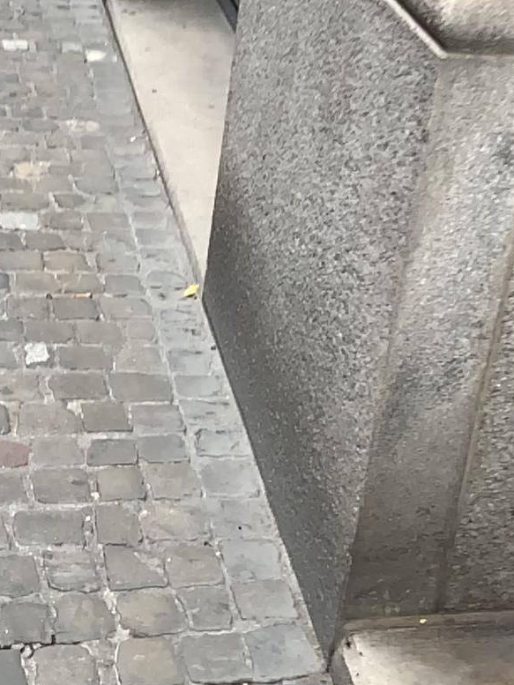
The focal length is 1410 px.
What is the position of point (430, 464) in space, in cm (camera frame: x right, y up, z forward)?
(22, -16, 190)

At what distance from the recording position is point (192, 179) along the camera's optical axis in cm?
347

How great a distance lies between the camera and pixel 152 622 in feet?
6.84

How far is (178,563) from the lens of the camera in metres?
2.21

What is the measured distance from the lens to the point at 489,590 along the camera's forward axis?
2.05m

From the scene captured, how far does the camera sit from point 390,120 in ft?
6.02

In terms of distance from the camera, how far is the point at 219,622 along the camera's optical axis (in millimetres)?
2096

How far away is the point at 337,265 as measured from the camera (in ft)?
6.41

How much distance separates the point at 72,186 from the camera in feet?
11.0

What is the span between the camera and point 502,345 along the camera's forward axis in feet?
6.05
